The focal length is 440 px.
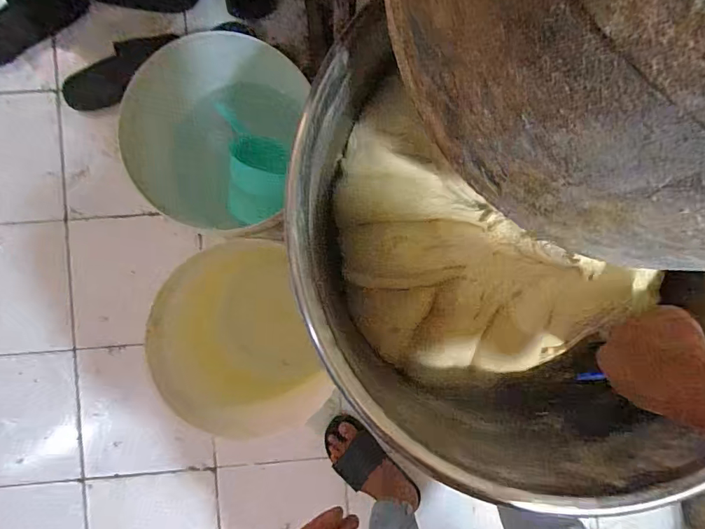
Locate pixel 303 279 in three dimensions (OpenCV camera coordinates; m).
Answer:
(-0.039, 0.012, 0.371)

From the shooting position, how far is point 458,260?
0.48 metres

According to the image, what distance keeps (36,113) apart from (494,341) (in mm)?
1208

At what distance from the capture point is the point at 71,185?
1.03m

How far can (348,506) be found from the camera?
1031 mm

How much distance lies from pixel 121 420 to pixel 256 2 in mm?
1011

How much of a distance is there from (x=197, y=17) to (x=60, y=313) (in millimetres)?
755

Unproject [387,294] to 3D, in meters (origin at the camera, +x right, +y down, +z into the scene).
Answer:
(0.045, 0.037, 0.544)

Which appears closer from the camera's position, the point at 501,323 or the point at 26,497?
the point at 501,323

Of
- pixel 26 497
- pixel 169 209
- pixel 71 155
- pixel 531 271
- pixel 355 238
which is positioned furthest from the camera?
pixel 26 497

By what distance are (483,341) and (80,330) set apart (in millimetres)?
947

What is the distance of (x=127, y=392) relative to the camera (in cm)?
105.5

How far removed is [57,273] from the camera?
1049mm

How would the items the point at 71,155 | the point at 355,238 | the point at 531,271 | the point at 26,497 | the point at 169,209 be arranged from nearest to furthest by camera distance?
the point at 531,271 → the point at 355,238 → the point at 169,209 → the point at 71,155 → the point at 26,497

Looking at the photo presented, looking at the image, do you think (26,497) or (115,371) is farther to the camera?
(26,497)

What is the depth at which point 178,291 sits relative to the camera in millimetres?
748

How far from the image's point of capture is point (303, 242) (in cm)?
37.3

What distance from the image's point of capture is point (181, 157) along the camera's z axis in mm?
783

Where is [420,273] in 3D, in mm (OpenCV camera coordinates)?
(80, 10, 506)

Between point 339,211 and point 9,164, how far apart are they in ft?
3.38

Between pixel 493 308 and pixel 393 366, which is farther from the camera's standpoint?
pixel 393 366

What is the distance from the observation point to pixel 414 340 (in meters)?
0.56

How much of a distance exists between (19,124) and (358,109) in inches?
40.21
